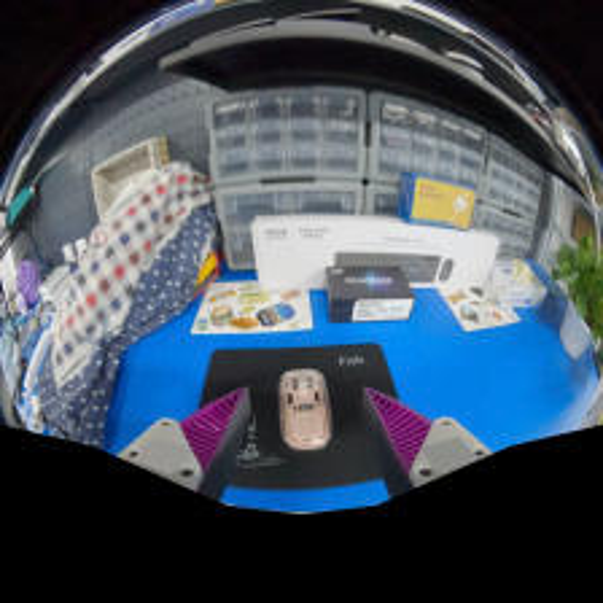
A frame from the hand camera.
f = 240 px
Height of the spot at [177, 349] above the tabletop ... 0 millimetres
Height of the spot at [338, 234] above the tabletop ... 120 millimetres
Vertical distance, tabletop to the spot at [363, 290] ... 53 millimetres
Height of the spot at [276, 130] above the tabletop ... 305 millimetres
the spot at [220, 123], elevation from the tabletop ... 336 millimetres
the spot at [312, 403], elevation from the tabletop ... 22 millimetres
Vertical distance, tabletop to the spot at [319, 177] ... 209 millimetres
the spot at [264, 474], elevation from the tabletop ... 0 millimetres
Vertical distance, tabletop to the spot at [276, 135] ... 295 millimetres
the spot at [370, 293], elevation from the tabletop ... 53 millimetres
